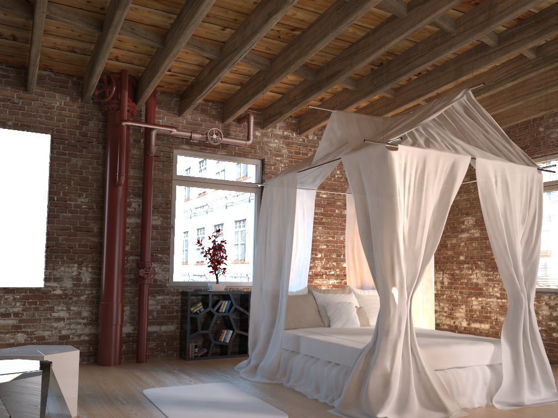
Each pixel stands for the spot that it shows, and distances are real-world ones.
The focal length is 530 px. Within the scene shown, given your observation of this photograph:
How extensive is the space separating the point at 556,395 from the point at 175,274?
4.54 m

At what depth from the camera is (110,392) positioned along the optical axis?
4.71 m

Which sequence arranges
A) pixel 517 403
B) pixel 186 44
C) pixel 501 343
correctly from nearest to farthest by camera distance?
pixel 517 403 < pixel 501 343 < pixel 186 44

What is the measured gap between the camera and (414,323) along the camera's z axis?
20.6 feet

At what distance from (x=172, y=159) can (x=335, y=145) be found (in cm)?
243

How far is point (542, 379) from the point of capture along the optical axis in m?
4.57

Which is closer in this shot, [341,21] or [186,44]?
[341,21]

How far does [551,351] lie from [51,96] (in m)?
6.80

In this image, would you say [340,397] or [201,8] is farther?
[201,8]

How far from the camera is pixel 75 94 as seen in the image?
21.3 ft

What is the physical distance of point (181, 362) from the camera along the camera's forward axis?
634 centimetres

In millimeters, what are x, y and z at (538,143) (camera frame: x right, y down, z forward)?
(3404, -866, 6913)

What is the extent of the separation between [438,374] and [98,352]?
3.87 metres

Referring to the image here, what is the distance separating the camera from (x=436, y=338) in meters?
4.88

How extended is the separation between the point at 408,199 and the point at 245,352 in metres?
3.62

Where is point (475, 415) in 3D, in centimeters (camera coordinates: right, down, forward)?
(154, 161, 398)

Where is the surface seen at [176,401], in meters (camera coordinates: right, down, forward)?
(-0.84, 1.60, 4.35)

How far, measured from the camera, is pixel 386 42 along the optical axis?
16.7 ft

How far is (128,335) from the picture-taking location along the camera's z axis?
21.2 feet

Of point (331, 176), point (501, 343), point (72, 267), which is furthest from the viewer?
point (331, 176)

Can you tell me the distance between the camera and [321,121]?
725 cm

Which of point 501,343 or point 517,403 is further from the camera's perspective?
point 501,343

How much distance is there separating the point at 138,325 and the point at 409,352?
3.58 metres
